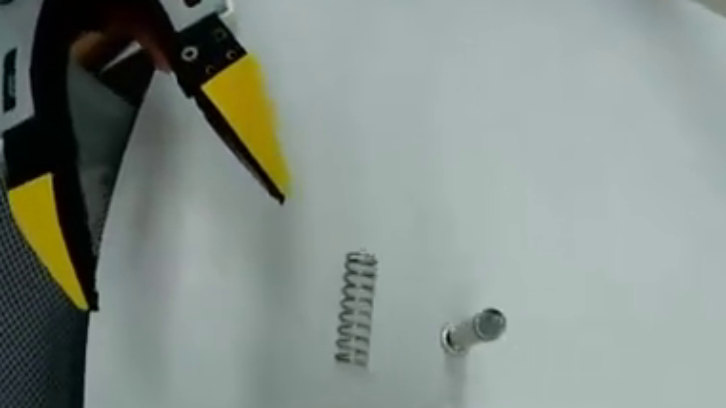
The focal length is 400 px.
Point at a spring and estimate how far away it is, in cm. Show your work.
Pixel: (353, 336)
Opposite edges: (351, 363), (362, 251)
Size in pixels = √((362 − 351)² + (363 − 251)²) = 113 px
Real size ≈ 5.5 cm
Distance from the camera = focal length × real size / size in pixels = 400 × 5.5 / 113 = 19.5 cm
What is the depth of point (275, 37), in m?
0.253
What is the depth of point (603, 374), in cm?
18.4
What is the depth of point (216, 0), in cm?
12.0
